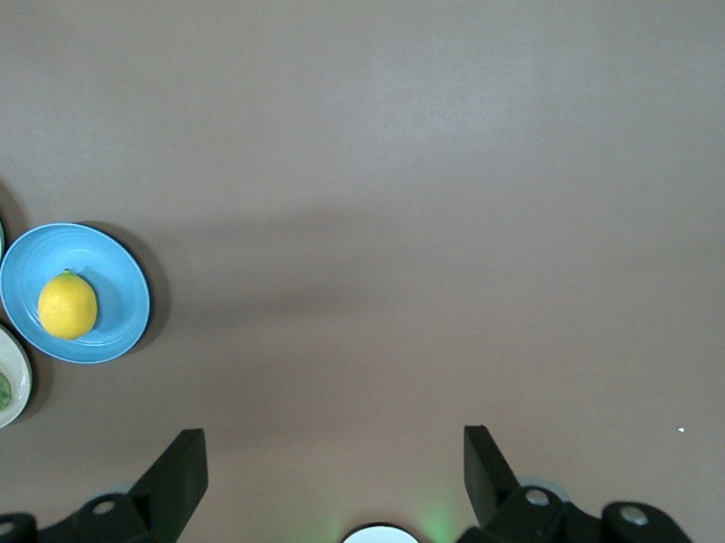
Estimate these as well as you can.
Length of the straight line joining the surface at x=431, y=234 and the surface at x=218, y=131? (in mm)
Approximately 304 millimeters
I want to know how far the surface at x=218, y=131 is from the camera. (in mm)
Approximately 553 millimeters
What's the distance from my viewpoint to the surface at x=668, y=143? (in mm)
Approximately 554 millimeters
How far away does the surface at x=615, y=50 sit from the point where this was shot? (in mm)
Approximately 527 millimeters
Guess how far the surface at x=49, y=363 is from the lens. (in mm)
Approximately 636 millimeters
